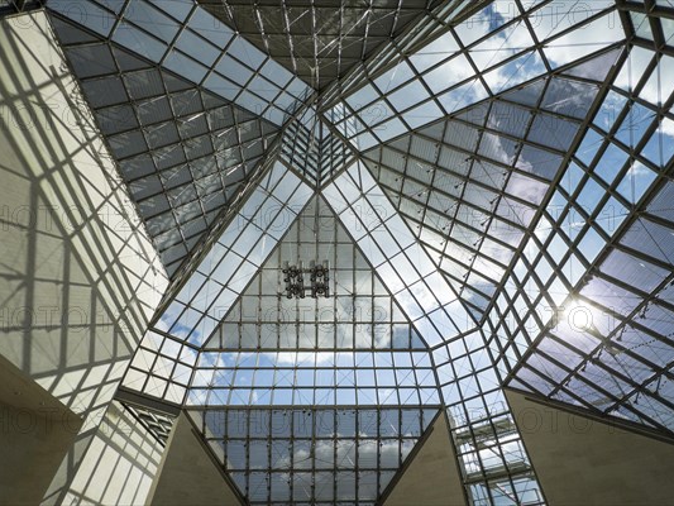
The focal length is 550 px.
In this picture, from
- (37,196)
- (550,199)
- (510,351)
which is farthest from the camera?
(510,351)

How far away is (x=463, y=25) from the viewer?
933 inches

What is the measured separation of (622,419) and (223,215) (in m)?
27.7

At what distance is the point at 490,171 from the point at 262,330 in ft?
73.3

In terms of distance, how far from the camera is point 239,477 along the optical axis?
37070 millimetres

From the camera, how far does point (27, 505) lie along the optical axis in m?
26.7

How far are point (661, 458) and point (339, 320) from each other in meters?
23.0

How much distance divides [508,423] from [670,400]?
33.3 feet

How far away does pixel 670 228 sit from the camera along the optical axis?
21469 mm

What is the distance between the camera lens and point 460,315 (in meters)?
40.8

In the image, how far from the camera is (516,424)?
35268 mm

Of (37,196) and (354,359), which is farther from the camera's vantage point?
(354,359)

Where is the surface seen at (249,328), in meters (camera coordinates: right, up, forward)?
(-6.84, -5.90, 42.85)

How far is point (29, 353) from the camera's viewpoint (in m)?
22.8

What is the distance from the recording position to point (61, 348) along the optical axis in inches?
987

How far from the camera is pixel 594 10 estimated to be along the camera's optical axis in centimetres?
2018

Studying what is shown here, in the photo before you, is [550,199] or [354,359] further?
[354,359]

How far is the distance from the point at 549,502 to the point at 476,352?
1106 centimetres

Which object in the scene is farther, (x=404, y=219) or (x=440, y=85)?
(x=404, y=219)

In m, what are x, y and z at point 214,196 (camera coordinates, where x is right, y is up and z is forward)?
(-7.98, 3.66, 35.57)

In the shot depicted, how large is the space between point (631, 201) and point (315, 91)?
18.0m

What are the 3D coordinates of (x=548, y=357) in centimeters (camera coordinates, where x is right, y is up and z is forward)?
(1260, -623, 3261)

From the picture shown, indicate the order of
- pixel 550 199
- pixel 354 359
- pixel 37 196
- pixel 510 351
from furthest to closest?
pixel 354 359, pixel 510 351, pixel 550 199, pixel 37 196
